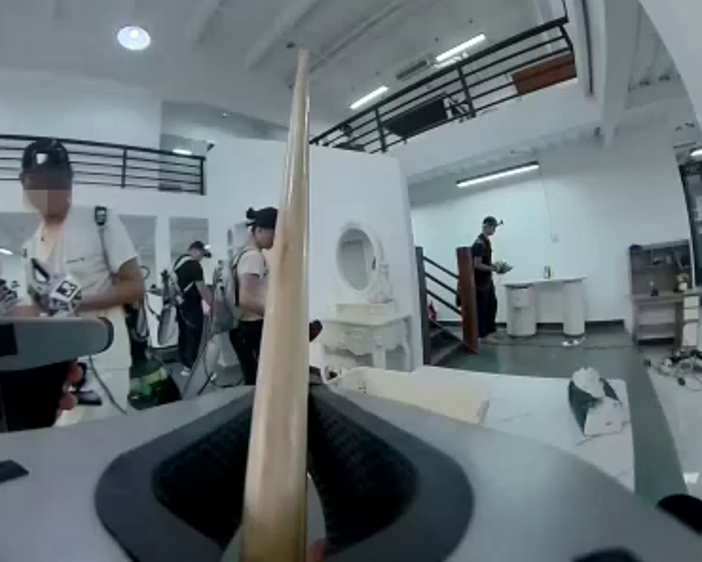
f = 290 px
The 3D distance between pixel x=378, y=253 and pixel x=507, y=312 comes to 8.7 feet.
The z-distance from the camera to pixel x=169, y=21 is 10.5 feet.
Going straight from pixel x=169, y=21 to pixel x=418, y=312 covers 20.3 feet.
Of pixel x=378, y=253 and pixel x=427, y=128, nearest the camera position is pixel x=378, y=253.
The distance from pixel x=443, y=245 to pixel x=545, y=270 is 5.6 feet.
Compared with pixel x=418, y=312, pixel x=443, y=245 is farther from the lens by 8.5 feet.
